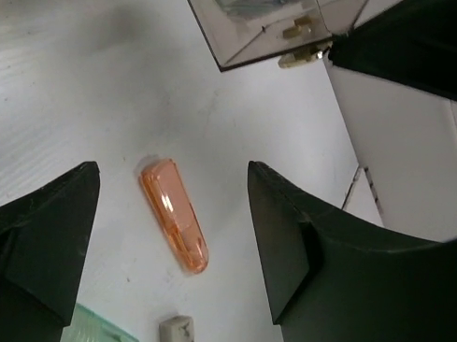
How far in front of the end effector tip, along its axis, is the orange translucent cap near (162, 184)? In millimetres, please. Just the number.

40

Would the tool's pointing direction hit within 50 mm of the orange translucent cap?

No

